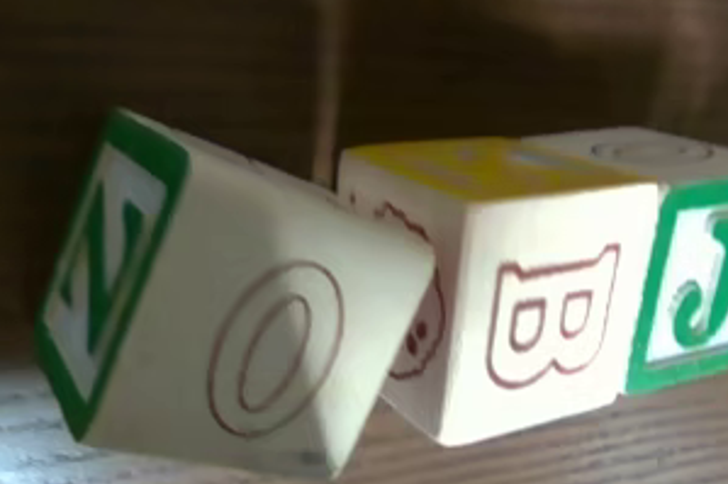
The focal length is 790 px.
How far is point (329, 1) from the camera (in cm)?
10.1
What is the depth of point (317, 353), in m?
0.08
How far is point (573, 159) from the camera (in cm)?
10.6
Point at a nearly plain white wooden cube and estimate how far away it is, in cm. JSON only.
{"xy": [534, 217], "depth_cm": 8.7}
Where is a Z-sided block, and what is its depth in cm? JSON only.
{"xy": [230, 302], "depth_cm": 7.4}
